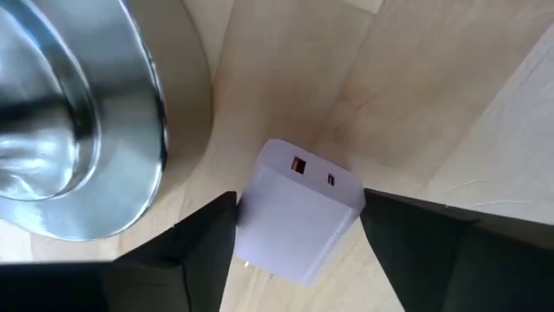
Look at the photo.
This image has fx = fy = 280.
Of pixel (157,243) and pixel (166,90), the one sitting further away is pixel (166,90).
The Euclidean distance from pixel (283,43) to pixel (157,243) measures 7.7 cm.
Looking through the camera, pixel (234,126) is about 12.0 cm away.
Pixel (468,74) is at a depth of 9.3 cm.
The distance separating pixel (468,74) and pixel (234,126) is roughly 8.8 cm.
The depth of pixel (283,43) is 10.1 cm.
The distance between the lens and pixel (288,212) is 10.0 cm.
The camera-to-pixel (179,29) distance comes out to 9.7 cm.
